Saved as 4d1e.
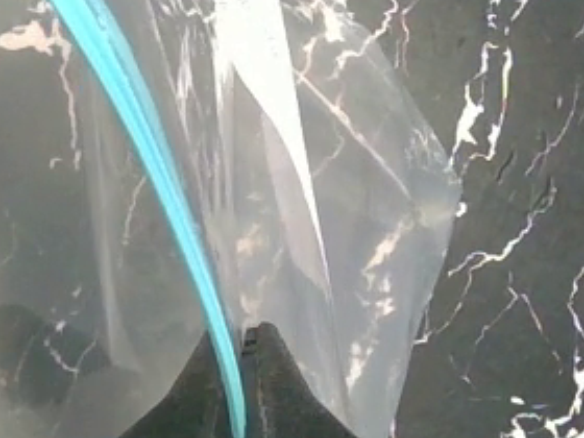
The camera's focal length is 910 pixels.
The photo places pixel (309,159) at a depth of 34 cm.
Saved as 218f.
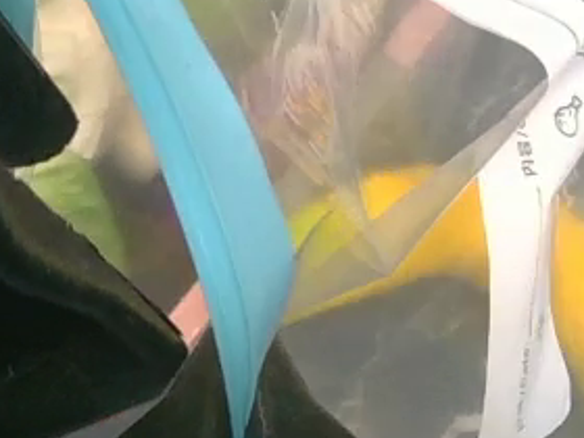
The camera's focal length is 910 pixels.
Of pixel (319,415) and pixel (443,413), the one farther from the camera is pixel (443,413).
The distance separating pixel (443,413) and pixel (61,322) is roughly 26 cm.
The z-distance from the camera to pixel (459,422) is 34 cm.
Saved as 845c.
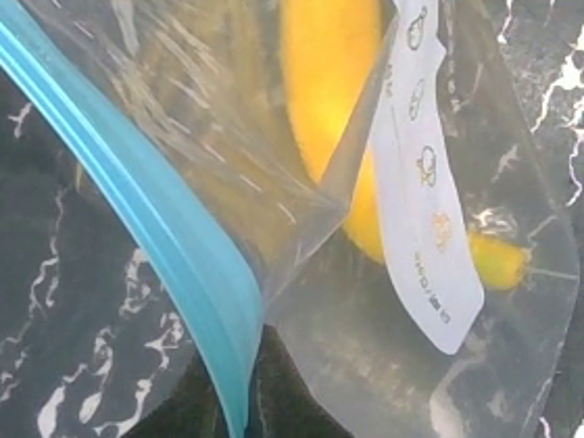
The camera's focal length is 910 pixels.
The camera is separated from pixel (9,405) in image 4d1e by 32 cm.
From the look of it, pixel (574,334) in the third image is 35 cm from the camera.
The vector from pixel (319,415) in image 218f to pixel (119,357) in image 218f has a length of 3 cm.
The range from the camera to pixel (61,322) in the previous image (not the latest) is 10 cm.
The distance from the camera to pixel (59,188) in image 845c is 38 cm.
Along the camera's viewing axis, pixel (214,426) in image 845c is 10 cm out.
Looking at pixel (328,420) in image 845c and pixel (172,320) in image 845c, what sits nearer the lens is pixel (328,420) in image 845c.
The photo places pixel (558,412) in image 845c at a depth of 35 cm.
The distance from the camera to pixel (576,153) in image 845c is 34 cm.
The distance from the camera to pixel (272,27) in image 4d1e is 33 cm.
